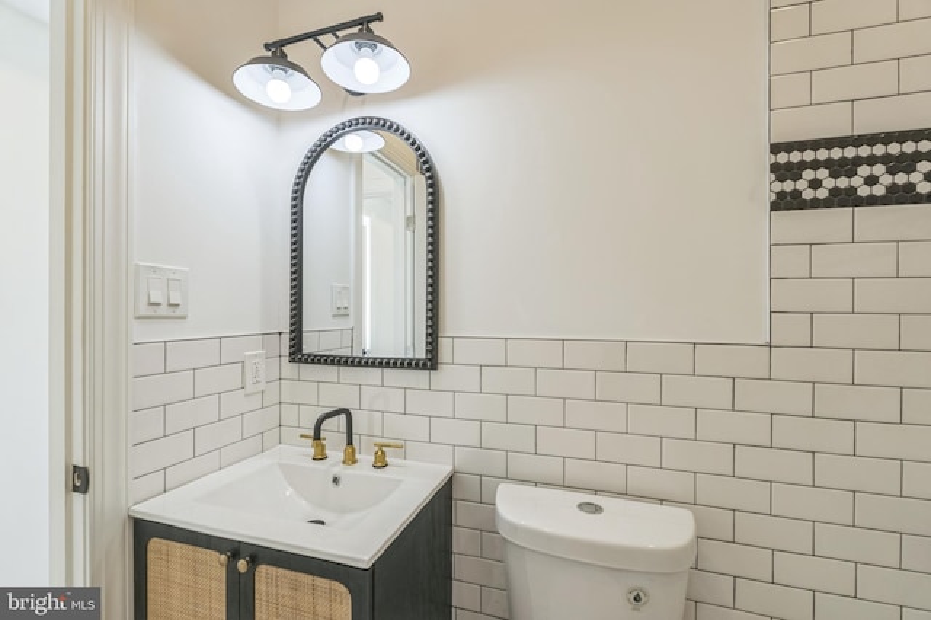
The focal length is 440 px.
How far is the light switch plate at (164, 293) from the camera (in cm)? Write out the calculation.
Endpoints: (161, 265), (161, 318)
Real span ≈ 13.4 cm
Span in pixels = 318 - 265 = 53 px
Distance from the camera = focal length × real span / span in pixels = 440 × 13.4 / 53 = 111.2 cm
